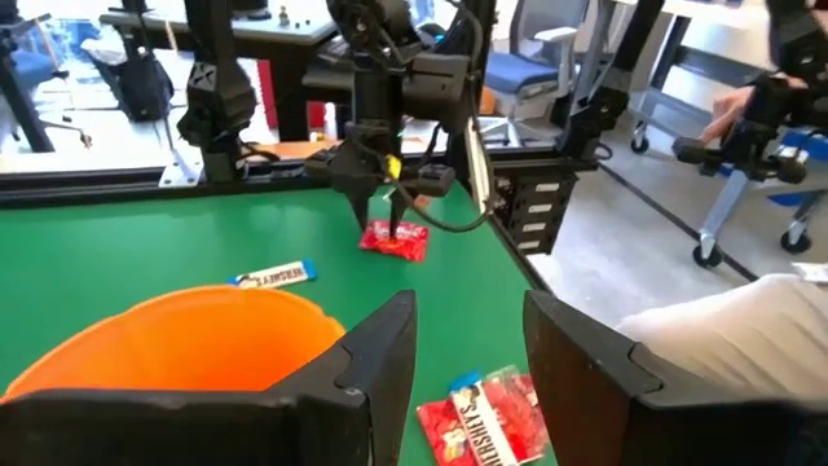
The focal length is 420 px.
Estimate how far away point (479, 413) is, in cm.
33.9
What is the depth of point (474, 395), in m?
0.349
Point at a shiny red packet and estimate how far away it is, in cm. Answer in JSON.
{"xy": [406, 246], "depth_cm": 53.1}
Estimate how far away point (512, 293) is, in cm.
48.8
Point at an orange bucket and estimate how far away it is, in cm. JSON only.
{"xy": [216, 338], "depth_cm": 27.9}
